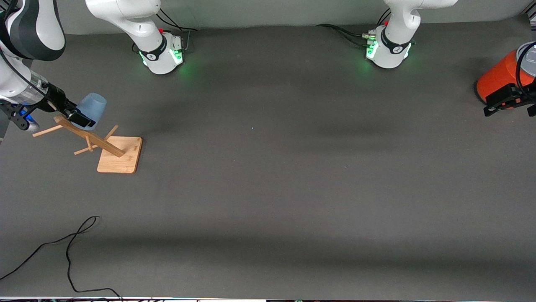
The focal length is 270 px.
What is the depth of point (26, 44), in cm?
56.9
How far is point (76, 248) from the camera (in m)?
1.009
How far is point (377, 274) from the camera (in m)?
0.940
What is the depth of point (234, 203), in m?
1.047
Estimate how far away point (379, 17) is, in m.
1.299
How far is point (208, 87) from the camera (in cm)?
123.2
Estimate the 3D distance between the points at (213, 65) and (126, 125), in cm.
46.9
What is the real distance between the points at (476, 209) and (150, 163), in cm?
125.7
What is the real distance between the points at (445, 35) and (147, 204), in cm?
150.9
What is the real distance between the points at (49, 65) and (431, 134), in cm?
176.6
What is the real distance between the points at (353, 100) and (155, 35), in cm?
86.3
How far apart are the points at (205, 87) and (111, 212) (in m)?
0.638
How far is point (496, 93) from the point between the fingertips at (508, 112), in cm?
10.0
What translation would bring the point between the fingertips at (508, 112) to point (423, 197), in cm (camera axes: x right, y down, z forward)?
4.4, 25.9, 41.3
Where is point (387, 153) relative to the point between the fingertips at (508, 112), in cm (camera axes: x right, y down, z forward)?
-5.7, 9.4, 48.2
